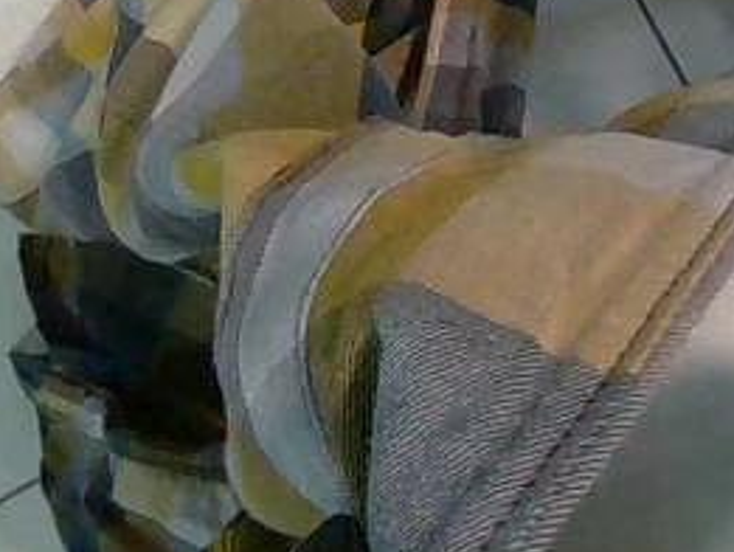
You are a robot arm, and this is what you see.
Question: I'm trying to figure out how much farther back pixel (465, 99) is than pixel (532, 283). Any idea? Report lengths in cm. Tell me briefly.
Answer: 51.4 centimetres behind.

Question: What's the depth of pixel (63, 40) in this frame? Report lengths in cm. Tell me briefly.
Answer: About 63.0 centimetres.

Question: Estimate how far from the lens pixel (29, 204) is. Report lengths in cm. Tell me briefly.
Answer: I'd say 67.6 centimetres.

Question: is pixel (71, 29) closer than 40 centimetres to the camera
Answer: No

Question: If you measured straight from pixel (355, 1) to pixel (724, 375) with a ruler, what would you get? Report lengths in cm. Tell me briefly.
Answer: 31.2 centimetres

Question: Could you tell me how far apart pixel (29, 204) and pixel (465, 99) really are? Report lengths in cm. Tell me briefly.
Answer: About 26.5 centimetres, straight-line.

Question: Calculate the distance from pixel (532, 283) to pixel (63, 40). Report lengths in cm. Tell me briefly.
Answer: About 58.4 centimetres apart.

